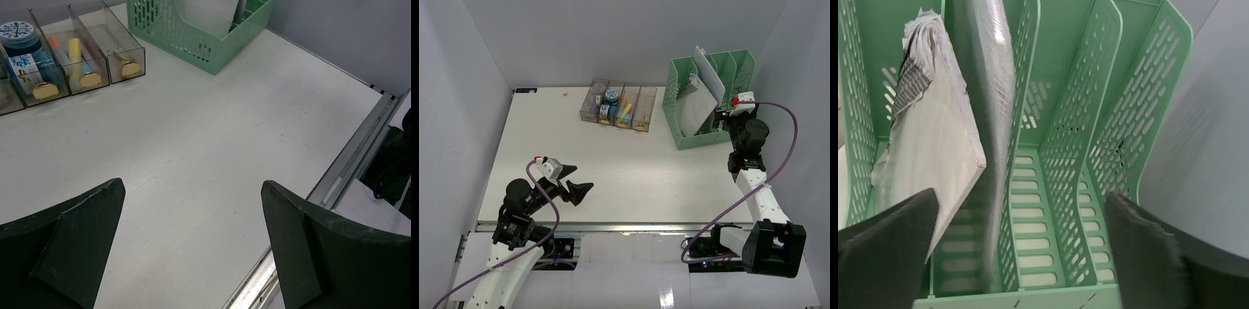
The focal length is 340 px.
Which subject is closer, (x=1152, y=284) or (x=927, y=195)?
(x=1152, y=284)

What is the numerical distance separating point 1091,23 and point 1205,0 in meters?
0.19

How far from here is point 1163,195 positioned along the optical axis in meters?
0.49

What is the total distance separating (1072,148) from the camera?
415 millimetres

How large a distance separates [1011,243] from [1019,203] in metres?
0.12

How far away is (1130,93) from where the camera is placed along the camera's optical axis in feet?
1.45

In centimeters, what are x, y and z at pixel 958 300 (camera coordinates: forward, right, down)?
(29.0, -7.4, 12.7)

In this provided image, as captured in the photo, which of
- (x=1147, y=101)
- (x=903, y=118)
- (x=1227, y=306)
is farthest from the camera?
(x=1147, y=101)

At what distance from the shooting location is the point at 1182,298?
0.07 m

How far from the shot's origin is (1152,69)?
0.40m

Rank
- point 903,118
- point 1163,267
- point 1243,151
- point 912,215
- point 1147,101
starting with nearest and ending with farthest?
point 1163,267 → point 912,215 → point 903,118 → point 1243,151 → point 1147,101

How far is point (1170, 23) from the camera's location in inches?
14.72

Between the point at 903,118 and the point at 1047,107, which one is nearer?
the point at 903,118

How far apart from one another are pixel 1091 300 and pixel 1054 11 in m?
0.31

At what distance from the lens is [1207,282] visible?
0.06 metres

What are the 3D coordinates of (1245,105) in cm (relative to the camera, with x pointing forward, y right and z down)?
(37.2, 21.9, -5.4)

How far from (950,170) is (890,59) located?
22.8 centimetres

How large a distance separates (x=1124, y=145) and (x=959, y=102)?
28.5 cm

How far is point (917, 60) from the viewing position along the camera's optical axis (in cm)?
25.7

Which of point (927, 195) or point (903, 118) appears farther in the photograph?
point (903, 118)

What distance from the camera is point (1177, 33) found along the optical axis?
14.29 inches

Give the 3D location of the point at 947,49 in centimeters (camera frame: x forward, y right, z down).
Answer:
(24.4, -7.0, -7.6)

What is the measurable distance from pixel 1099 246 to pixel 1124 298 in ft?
1.15
